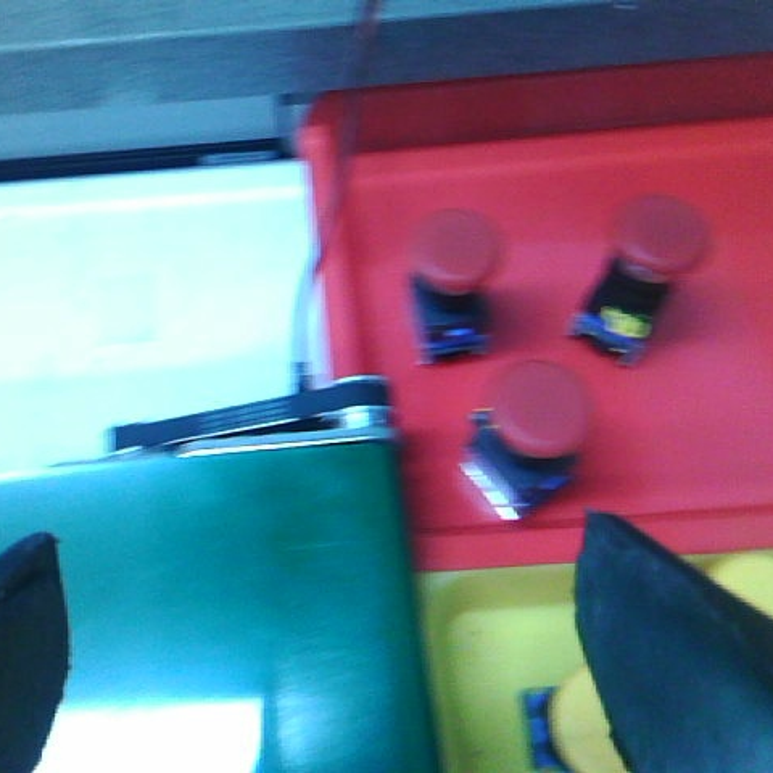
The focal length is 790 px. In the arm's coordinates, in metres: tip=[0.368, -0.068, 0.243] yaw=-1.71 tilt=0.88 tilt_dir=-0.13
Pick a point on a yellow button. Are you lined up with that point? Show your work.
Yellow button: pixel (575, 717)
Where the gripper would land, going straight down: (343, 713)
Error right in the picture: about 0.070 m
Error up in the picture: about -0.003 m
Picture right, in the arm's axes = (cos(yaw), sin(yaw)) = (cos(-1.71), sin(-1.71)) = (-0.139, -0.990)
Picture up, in the arm's axes = (-sin(yaw), cos(yaw)) = (0.990, -0.139)
Move = error right * picture right + error up * picture up = 0.070 * (-0.139, -0.990) + (-0.003) * (0.990, -0.139) = (-0.013, -0.069) m
Goal = tip + move = (0.368, -0.068) + (-0.013, -0.069) = (0.355, -0.137) m
Distance to move = sqrt((-0.013)^2 + (-0.069)^2) = 0.070 m
Lined up (within 0.02 m)? 0.070 >= 0.02, so no
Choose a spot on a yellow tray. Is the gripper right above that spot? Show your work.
Yellow tray: pixel (488, 661)
Where the gripper would land, going straight down: (343, 713)
Error right in the picture: about 0.058 m
Error up in the picture: about 0.025 m
Picture right, in the arm's axes = (cos(yaw), sin(yaw)) = (cos(-1.71), sin(-1.71)) = (-0.139, -0.990)
Picture up, in the arm's axes = (-sin(yaw), cos(yaw)) = (0.990, -0.139)
Move = error right * picture right + error up * picture up = 0.058 * (-0.139, -0.990) + 0.025 * (0.990, -0.139) = (0.017, -0.061) m
Goal = tip + move = (0.368, -0.068) + (0.017, -0.061) = (0.385, -0.129) m
Distance to move = sqrt(0.017^2 + (-0.061)^2) = 0.063 m
Lined up (within 0.02 m)? 0.063 >= 0.02, so no
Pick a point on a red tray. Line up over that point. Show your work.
Red tray: pixel (754, 403)
Where the gripper would land, going straight down: (343, 713)
Error right in the picture: about 0.188 m
Error up in the picture: about 0.131 m
Picture right, in the arm's axes = (cos(yaw), sin(yaw)) = (cos(-1.71), sin(-1.71)) = (-0.139, -0.990)
Picture up, in the arm's axes = (-sin(yaw), cos(yaw)) = (0.990, -0.139)
Move = error right * picture right + error up * picture up = 0.188 * (-0.139, -0.990) + 0.131 * (0.990, -0.139) = (0.104, -0.204) m
Goal = tip + move = (0.368, -0.068) + (0.104, -0.204) = (0.472, -0.272) m
Distance to move = sqrt(0.104^2 + (-0.204)^2) = 0.229 m
Already lined up (within 0.02 m)? 0.229 >= 0.02, so no
